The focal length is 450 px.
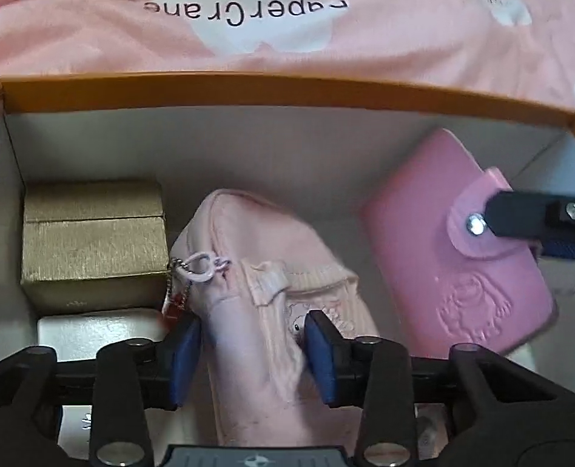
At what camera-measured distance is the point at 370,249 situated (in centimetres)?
24.4

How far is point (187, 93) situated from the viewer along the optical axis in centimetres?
14.6

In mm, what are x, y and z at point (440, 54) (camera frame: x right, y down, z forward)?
(129, -147, 341)

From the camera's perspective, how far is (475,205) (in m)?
0.181

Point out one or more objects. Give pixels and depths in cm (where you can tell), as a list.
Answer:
- ribbed fabric pouch [272, 313]
- white box [96, 331]: 16.7 cm
- smooth embossed wallet [448, 246]: 19.5 cm

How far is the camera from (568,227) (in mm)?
141

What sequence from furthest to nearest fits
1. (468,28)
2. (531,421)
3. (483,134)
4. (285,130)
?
(468,28), (483,134), (285,130), (531,421)

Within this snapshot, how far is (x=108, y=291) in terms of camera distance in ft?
0.529

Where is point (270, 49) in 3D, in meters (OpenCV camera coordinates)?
(-0.011, -0.141, 0.327)

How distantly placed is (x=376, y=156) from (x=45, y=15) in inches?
9.14

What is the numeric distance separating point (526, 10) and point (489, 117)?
1.484 ft

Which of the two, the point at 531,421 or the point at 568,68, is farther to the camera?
the point at 568,68

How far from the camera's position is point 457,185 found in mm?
192

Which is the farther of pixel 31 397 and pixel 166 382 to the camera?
pixel 166 382

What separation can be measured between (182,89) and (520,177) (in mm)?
227

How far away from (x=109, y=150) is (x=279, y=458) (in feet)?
0.436

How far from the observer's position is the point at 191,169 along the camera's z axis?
0.600ft

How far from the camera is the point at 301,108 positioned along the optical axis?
168 mm
